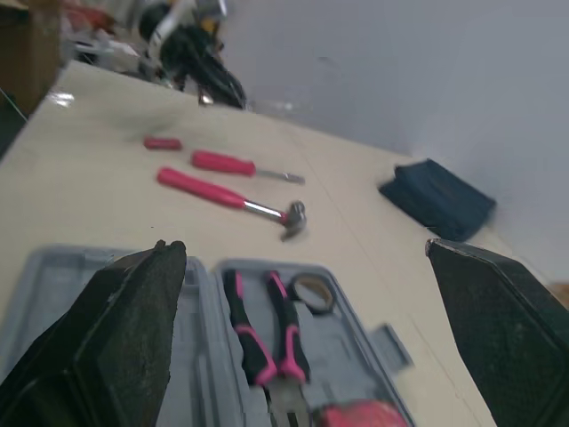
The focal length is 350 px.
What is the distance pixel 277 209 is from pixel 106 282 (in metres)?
0.381

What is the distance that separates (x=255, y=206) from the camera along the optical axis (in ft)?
1.379

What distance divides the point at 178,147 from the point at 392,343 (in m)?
0.351

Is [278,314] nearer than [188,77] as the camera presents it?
Yes

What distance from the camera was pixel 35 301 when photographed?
0.730 ft

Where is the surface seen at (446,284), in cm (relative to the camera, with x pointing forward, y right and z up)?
(9.1, 4.1, -1.8)

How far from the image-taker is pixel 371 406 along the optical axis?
236 mm

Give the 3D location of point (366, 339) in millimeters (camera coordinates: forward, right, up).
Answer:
(296, 66, -105)

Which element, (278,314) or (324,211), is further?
(324,211)

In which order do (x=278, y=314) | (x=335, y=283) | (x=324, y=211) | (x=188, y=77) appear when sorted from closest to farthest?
(x=278, y=314) → (x=335, y=283) → (x=188, y=77) → (x=324, y=211)

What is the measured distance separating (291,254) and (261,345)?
14.6 centimetres

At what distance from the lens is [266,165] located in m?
0.542

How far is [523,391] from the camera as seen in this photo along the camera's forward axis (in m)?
0.064

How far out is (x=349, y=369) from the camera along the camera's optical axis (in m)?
0.264

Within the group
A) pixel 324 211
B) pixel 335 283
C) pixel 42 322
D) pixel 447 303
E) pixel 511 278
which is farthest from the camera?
pixel 324 211

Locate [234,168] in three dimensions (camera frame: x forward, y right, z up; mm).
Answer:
(471, -72, 62)

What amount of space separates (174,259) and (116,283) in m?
0.028

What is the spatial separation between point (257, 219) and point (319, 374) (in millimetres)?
203

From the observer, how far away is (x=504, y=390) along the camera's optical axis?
0.068 meters

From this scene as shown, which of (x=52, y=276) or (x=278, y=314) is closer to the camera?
(x=52, y=276)

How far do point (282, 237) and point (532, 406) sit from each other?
343 mm

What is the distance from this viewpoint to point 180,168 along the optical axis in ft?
1.428

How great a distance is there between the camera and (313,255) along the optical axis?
0.393m
